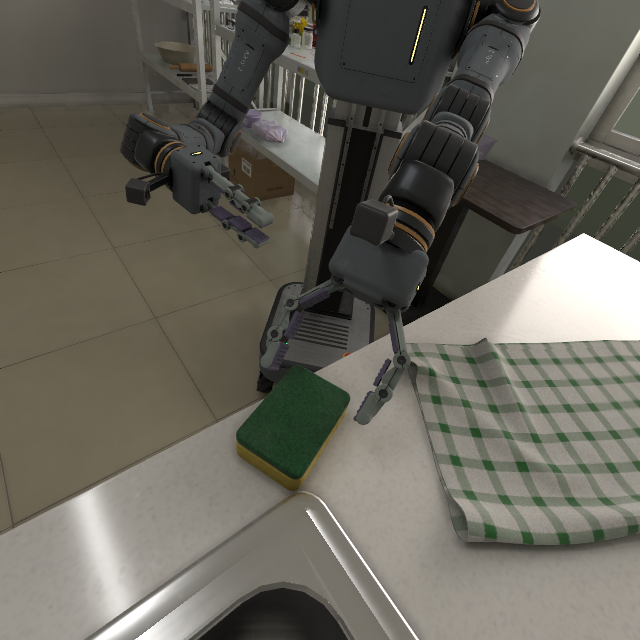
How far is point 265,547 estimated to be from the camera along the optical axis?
0.266 m

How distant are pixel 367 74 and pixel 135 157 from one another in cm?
49.1

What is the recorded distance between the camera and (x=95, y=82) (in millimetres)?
3265

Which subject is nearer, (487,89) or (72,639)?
(72,639)

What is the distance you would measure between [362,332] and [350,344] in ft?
0.281

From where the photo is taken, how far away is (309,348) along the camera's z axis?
1.297 meters

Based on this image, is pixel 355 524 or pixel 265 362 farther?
pixel 265 362

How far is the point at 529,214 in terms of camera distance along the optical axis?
4.147 feet

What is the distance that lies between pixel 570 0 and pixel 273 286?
5.202 feet

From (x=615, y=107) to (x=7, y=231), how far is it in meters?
2.804

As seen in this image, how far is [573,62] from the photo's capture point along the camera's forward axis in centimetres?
130.2

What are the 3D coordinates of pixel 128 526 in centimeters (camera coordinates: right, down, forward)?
(-14.0, 15.1, 26.5)

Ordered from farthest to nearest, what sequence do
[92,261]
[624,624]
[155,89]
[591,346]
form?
[155,89]
[92,261]
[591,346]
[624,624]

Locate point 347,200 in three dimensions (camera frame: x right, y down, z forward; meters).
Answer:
(0.084, -0.366, 1.109)

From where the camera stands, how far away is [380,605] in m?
0.250

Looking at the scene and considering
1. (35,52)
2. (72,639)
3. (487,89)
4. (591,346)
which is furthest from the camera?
(35,52)

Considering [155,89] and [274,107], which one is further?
[155,89]

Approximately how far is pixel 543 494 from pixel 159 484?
334 mm

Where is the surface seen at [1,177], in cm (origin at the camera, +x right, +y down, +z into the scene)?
(-197.7, -88.5, 224.8)

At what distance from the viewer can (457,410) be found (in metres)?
0.378

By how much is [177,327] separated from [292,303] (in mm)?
1402

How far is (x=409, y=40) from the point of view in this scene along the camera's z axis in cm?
68.1

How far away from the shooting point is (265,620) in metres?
0.305
